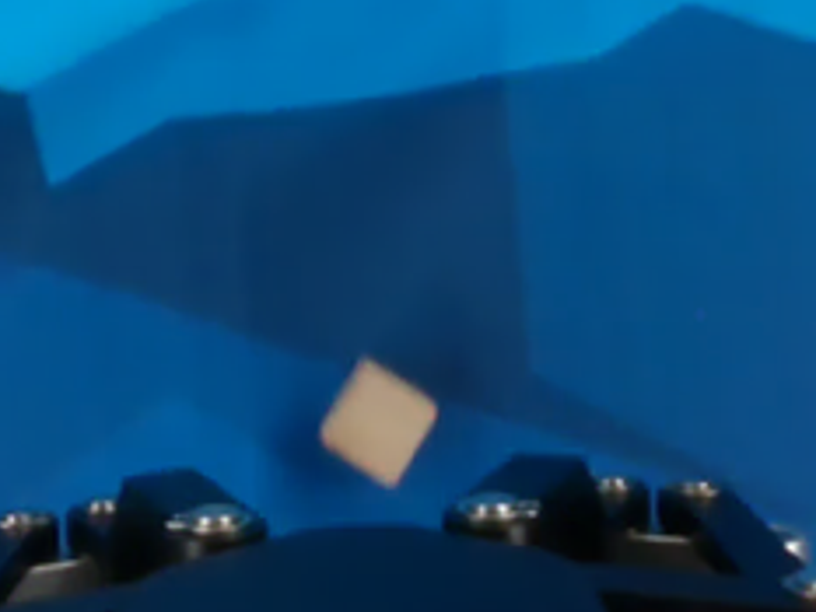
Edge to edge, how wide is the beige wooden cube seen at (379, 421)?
21mm
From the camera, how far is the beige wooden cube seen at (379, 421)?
359mm
